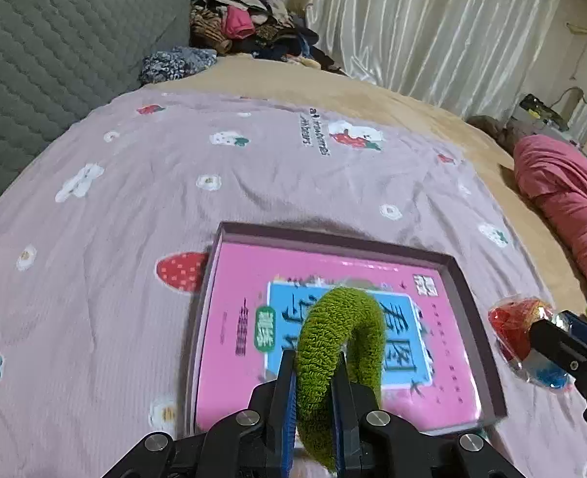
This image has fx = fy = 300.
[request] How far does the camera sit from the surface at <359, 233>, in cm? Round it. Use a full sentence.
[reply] The estimated depth of the surface at <359, 233> from the camera is 39 cm.
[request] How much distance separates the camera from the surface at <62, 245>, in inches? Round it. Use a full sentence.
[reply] The surface at <62, 245> sits 11 in from the camera.
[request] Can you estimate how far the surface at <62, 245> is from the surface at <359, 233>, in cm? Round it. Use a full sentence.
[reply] The actual distance between the surface at <359, 233> and the surface at <62, 245> is close to 38 cm.
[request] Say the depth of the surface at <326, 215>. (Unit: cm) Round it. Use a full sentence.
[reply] From the viewpoint of this photo, the surface at <326, 215> is 40 cm away.
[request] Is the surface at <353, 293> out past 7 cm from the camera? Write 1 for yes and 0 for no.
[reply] 1
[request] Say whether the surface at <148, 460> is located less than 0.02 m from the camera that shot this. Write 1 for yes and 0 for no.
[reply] 0
